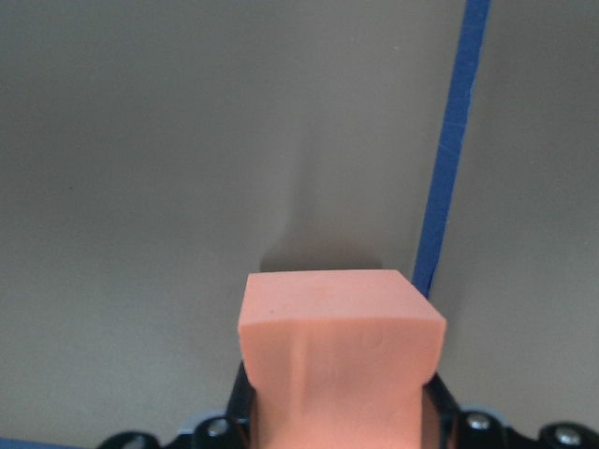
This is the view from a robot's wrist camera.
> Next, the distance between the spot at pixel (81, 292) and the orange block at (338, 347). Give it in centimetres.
Approximately 12.7 cm.
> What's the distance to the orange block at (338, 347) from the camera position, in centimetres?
About 12.9 cm.
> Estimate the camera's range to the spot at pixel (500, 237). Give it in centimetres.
It's about 18.9 cm away.
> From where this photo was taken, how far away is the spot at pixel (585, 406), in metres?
Maybe 0.204 m.
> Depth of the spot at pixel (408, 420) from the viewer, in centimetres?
About 13.3 cm.
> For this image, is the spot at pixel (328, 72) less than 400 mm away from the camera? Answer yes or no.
yes
